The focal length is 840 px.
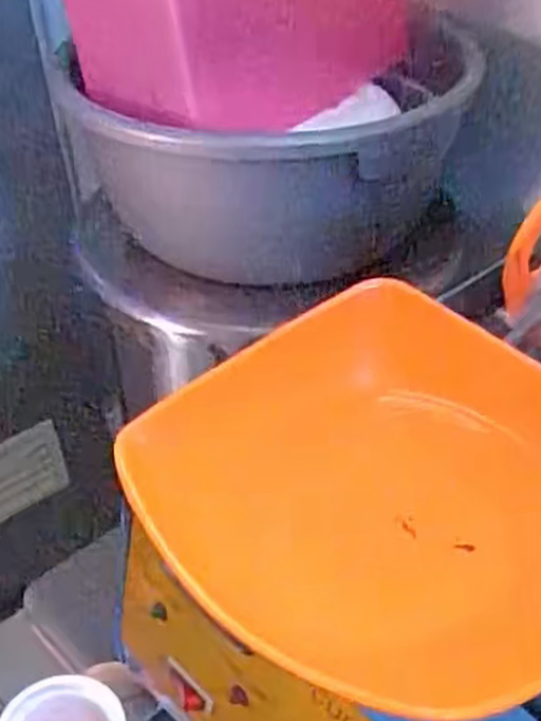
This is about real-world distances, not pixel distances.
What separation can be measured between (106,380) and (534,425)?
47.6 centimetres

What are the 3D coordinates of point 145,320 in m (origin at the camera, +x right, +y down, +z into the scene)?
(-0.089, -0.025, 0.624)

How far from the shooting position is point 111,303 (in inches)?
25.21

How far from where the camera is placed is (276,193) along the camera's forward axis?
0.57m

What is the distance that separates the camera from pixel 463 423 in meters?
0.34

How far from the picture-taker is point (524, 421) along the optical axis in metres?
0.33

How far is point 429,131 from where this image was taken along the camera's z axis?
57.0 centimetres

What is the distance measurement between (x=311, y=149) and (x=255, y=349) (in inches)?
8.91

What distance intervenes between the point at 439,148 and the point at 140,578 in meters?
0.38

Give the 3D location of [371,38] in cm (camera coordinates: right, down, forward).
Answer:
(7.6, -23.1, 66.2)

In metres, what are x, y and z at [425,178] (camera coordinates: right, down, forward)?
(0.108, -0.122, 0.605)

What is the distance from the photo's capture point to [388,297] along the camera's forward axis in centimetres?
35.1

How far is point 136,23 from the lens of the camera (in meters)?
0.69

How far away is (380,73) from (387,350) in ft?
1.27

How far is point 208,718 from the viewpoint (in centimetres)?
37.0

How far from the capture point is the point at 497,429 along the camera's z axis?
33.8 cm

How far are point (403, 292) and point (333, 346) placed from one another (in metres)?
0.04
